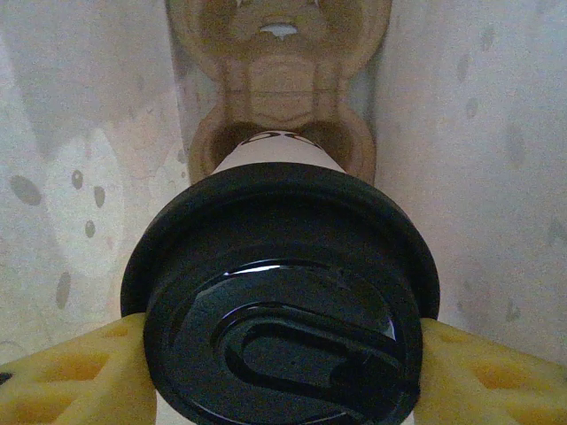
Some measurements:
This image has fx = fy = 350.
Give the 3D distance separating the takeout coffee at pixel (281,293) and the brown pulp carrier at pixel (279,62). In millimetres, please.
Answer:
182 mm.
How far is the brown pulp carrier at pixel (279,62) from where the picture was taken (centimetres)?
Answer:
21.9 cm.
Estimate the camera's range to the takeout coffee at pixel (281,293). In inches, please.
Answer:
3.0 in.
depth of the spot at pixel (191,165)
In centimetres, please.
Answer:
25.0 cm.
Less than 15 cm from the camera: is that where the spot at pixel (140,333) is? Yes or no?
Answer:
Yes.
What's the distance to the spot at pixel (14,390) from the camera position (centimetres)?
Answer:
5.9 cm.
